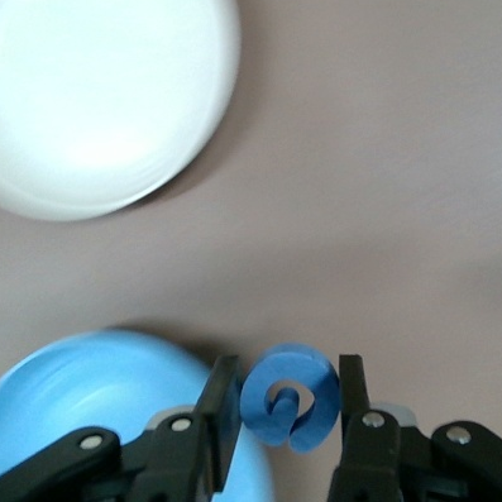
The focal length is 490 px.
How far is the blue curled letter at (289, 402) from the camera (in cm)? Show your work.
Actual size: about 3.1 cm
Edges: (279, 445), (304, 345)
Size in pixels = sqrt((304 - 279)^2 + (445 - 345)^2) = 103 px
Depth = focal length * actual size / size in pixels = 490 * 3.1 / 103 = 14.7 cm
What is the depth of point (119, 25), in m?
0.320
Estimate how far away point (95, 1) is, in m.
0.323
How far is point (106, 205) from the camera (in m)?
0.304
